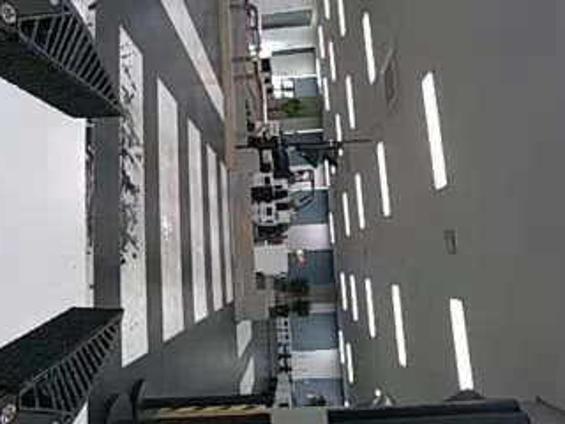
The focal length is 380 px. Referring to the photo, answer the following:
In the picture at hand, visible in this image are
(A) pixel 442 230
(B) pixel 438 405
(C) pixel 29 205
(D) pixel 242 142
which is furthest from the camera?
(D) pixel 242 142

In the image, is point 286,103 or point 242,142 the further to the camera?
point 286,103

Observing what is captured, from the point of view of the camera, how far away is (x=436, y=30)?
13.320 feet

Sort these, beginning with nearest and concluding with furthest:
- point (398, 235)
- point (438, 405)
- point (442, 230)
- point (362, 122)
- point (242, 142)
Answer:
1. point (438, 405)
2. point (442, 230)
3. point (398, 235)
4. point (242, 142)
5. point (362, 122)

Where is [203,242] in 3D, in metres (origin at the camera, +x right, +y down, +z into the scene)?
(-0.959, 0.374, 4.607)

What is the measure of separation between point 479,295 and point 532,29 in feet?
7.124

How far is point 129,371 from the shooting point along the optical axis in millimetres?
2375

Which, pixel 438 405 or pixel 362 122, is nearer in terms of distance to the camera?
pixel 438 405

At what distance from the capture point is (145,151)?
9.524 ft

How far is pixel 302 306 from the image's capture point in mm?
14799

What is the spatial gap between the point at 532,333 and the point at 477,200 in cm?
115.5

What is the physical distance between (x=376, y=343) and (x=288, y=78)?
33.133ft

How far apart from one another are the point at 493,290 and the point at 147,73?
11.021 ft

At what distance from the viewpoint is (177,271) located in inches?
136.94

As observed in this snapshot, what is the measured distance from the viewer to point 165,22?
3622mm

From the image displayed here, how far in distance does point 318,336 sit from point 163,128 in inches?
505.46

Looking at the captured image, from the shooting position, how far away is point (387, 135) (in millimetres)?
6238

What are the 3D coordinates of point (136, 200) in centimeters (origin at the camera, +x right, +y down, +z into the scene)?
(-103.5, -8.2, 265.9)

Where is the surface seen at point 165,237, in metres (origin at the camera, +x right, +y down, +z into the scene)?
(-1.002, 0.217, 3.207)

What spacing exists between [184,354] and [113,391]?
55.04 inches

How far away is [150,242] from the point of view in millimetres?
2890

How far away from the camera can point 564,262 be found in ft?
7.913
